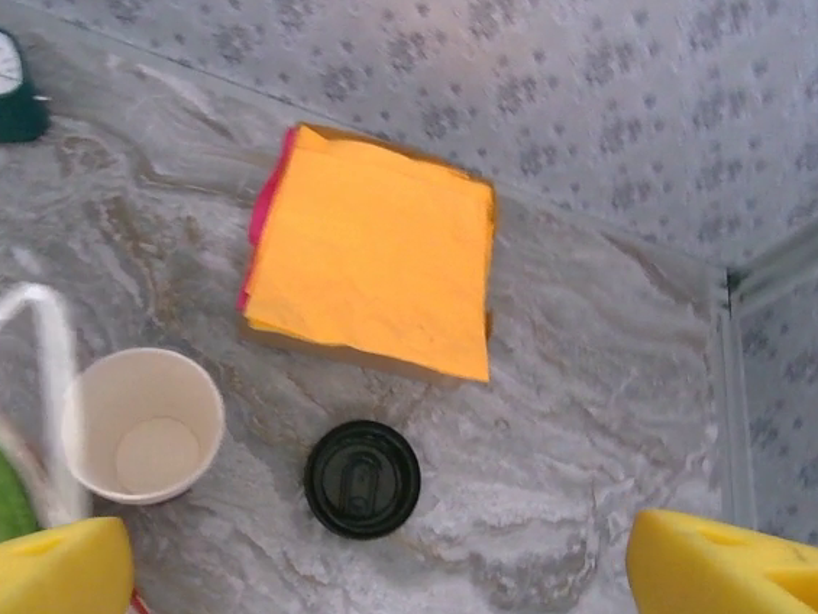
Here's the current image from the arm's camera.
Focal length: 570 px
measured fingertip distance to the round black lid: 0.366 metres
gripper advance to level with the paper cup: 0.265 metres
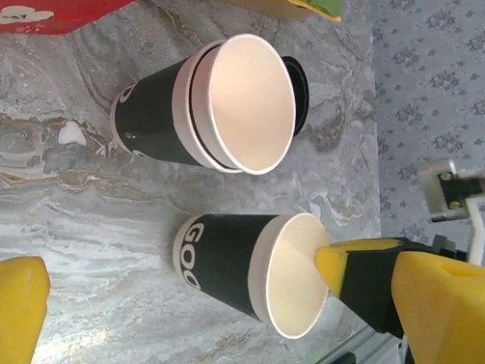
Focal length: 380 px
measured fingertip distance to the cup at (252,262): 0.173 metres
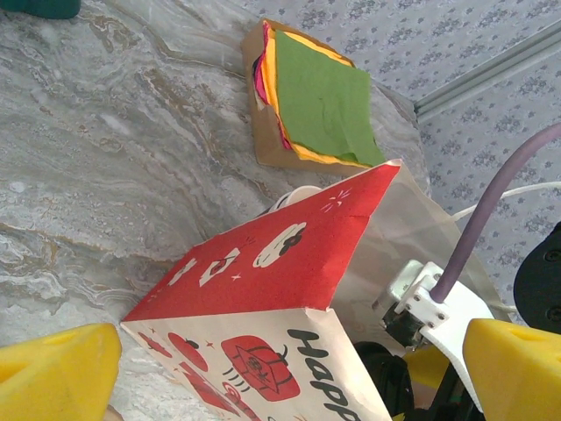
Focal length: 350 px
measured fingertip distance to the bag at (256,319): 0.068 metres
